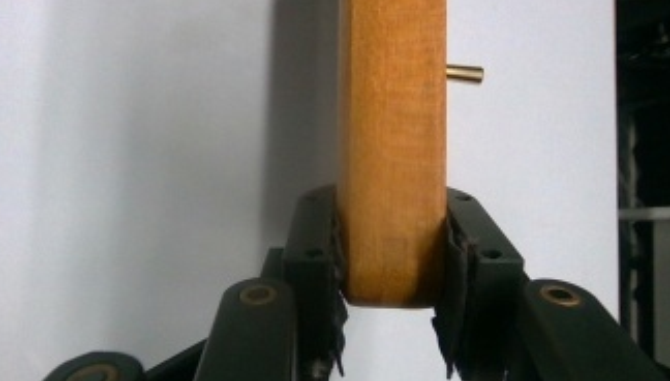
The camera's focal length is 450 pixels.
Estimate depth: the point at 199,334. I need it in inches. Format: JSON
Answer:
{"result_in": 6}
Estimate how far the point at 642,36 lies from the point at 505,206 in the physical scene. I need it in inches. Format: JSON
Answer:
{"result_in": 70}
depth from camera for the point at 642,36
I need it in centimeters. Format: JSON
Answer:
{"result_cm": 162}
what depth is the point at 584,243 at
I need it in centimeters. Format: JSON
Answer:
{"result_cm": 35}
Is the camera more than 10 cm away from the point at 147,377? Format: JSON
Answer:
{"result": false}
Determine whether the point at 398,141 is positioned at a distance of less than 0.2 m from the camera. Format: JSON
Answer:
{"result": true}
